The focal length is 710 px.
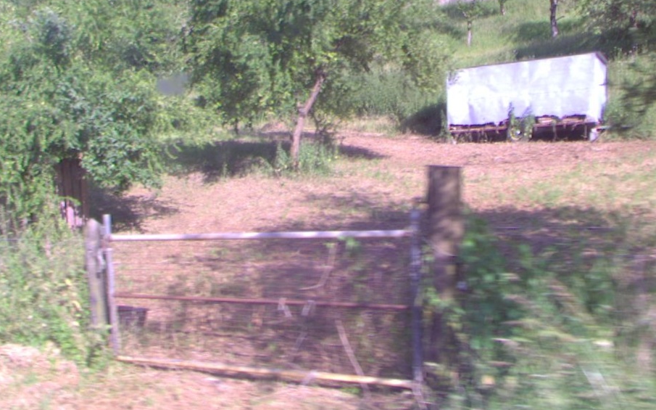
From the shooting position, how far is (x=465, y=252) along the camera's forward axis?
4913mm

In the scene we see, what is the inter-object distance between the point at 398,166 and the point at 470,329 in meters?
16.1

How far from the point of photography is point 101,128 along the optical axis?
13.5 metres

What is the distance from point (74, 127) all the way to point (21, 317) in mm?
5674

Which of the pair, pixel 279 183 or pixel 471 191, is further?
pixel 279 183

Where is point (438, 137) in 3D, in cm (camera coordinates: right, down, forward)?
(378, -219, 2410)

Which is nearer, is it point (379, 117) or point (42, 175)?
point (42, 175)

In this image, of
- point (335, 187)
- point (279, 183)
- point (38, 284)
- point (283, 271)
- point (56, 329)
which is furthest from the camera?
point (279, 183)

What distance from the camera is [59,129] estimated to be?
1175cm

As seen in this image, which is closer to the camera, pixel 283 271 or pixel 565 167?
pixel 283 271

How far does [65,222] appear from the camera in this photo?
12.4 metres

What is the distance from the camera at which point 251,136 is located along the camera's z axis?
26.9 m

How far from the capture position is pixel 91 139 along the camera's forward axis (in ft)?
44.3

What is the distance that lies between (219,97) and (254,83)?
1.95 meters

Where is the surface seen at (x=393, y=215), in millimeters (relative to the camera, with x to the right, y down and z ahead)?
(1360, 198, 14470)

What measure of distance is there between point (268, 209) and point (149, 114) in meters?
3.43

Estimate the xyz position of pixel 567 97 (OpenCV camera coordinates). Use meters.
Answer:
(7.40, -3.16, 21.84)

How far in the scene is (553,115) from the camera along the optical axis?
72.5 ft

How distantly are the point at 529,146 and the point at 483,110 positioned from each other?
7.38ft

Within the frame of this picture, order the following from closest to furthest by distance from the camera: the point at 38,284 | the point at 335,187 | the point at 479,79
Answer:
the point at 38,284, the point at 335,187, the point at 479,79

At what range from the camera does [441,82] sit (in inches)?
740

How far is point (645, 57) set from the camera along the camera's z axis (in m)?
6.06

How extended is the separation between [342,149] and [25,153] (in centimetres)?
1213
